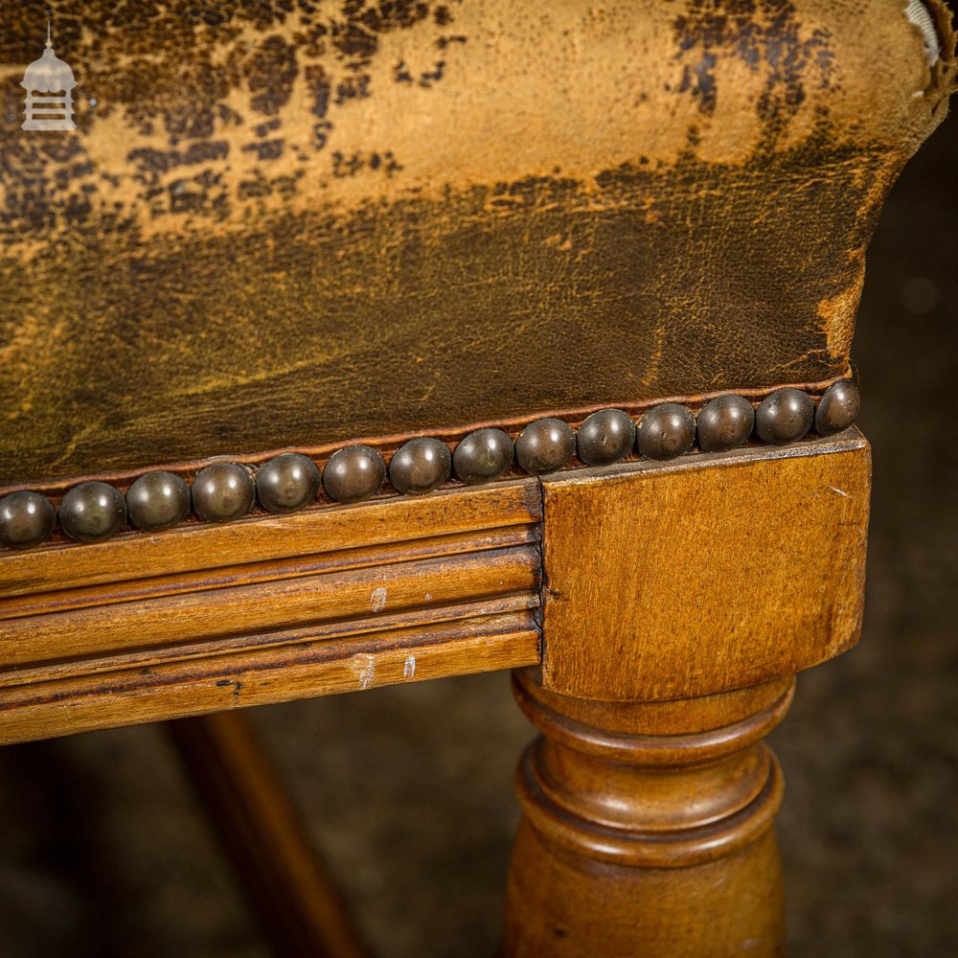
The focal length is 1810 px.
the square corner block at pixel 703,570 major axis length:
0.054 metres
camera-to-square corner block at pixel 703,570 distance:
0.287 metres
